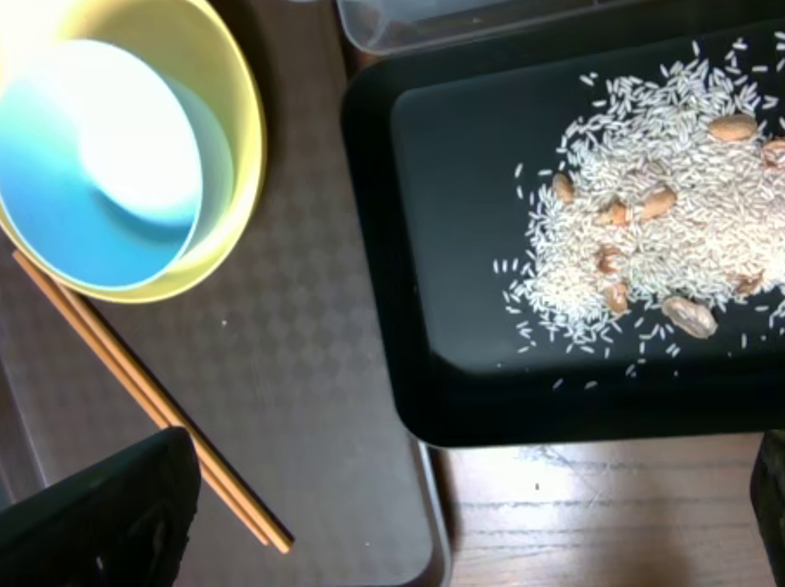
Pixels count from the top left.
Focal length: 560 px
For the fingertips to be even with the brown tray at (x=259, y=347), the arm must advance 8.2in.
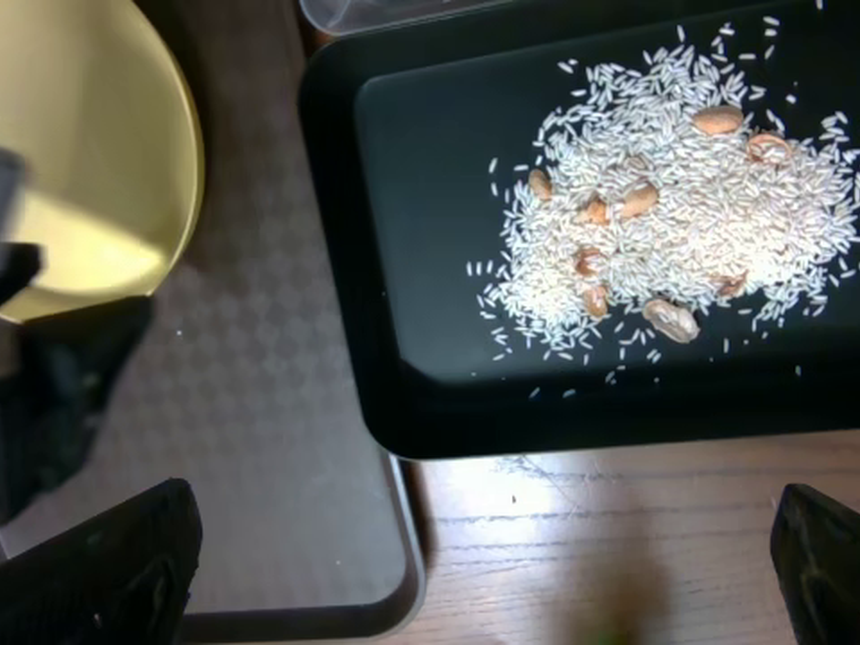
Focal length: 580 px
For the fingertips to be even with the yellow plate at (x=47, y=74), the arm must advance 9.5in.
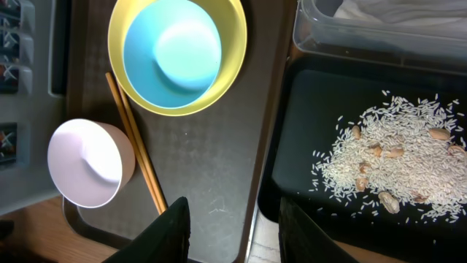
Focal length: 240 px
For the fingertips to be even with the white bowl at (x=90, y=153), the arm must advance 9.4in.
